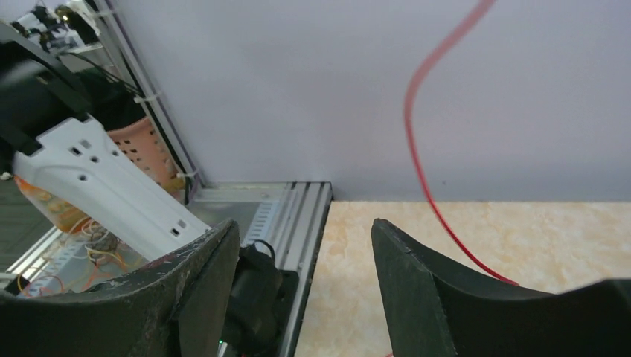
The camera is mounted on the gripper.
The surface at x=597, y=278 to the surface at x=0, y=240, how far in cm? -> 233.5
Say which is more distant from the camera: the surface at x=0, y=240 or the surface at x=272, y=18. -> surface at x=0, y=240
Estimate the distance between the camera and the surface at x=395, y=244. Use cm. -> 11.1
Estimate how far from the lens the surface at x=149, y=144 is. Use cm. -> 63.8
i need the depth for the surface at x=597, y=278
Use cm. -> 39.8
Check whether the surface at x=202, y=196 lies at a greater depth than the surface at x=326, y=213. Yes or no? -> yes
